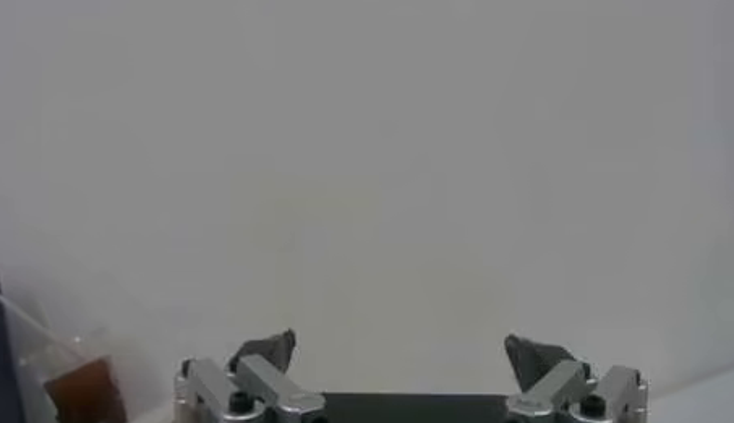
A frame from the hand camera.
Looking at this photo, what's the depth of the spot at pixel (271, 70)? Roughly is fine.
65 centimeters
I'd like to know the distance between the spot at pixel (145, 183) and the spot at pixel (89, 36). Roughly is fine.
20 centimeters
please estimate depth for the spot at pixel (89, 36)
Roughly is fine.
68 centimeters
